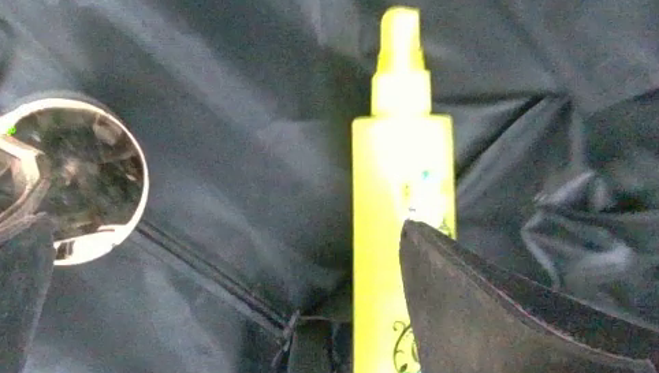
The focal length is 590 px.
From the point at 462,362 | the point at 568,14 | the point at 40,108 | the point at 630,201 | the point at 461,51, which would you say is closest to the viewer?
the point at 462,362

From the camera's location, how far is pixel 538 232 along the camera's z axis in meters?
0.320

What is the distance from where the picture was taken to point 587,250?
0.312 metres

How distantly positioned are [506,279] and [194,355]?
0.184m

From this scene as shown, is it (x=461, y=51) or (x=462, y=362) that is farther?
(x=461, y=51)

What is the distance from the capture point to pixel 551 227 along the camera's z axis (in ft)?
1.049

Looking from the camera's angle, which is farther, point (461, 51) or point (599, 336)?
point (461, 51)

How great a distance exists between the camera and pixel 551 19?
25.0cm

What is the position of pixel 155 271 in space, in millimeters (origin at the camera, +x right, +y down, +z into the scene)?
(-75, 36, 247)

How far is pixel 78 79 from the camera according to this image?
0.216m

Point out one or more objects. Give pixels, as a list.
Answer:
- yellow-green spray bottle [401, 230]

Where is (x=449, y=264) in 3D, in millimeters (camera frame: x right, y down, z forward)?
(22, 15, 118)

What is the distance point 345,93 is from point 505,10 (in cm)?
7.3

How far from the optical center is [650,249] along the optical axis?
296 mm

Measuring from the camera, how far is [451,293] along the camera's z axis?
116mm

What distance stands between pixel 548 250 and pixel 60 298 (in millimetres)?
235

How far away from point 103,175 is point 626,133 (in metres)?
0.236

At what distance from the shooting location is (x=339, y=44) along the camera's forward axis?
25.3 cm
